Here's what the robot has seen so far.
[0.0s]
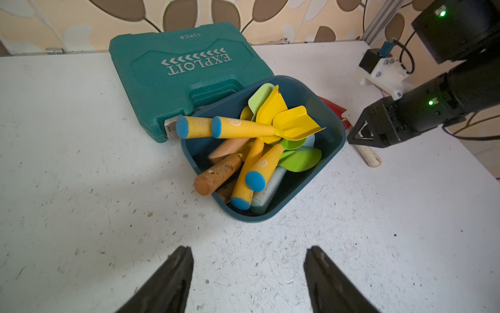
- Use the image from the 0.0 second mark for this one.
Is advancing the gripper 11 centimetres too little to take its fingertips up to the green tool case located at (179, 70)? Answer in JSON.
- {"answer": true}
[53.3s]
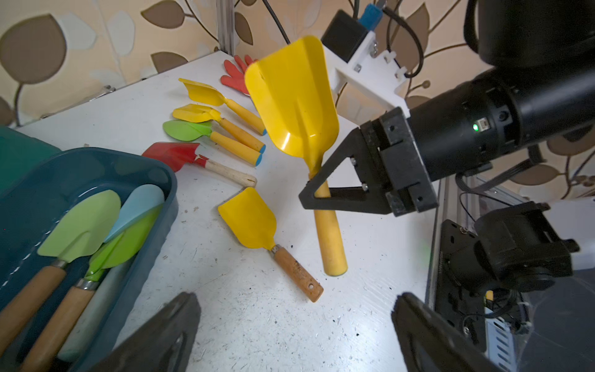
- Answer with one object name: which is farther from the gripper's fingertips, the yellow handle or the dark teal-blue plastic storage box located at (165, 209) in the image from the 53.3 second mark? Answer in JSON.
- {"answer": "dark teal-blue plastic storage box"}
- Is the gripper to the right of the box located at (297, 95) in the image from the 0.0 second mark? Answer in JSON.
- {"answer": false}
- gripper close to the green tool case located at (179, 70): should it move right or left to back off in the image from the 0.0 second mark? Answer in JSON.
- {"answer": "right"}
